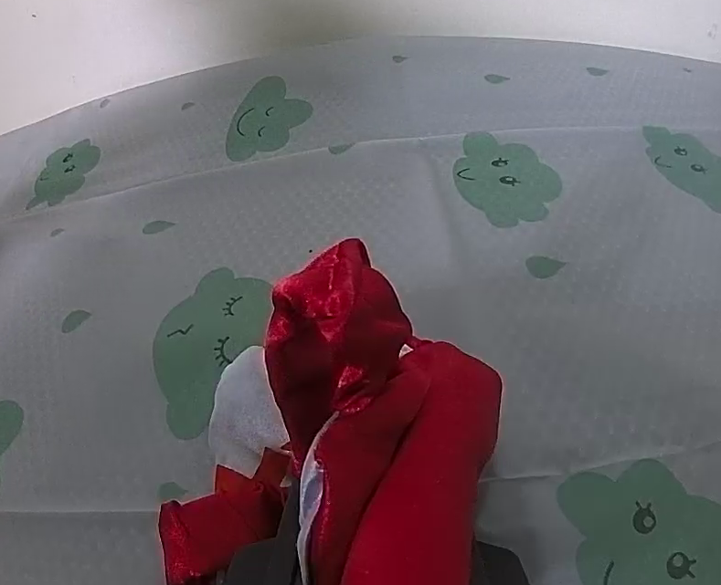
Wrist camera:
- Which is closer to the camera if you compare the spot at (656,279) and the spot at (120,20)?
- The spot at (656,279)
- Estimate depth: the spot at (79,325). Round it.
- 19 cm
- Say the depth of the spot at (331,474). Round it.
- 8 cm
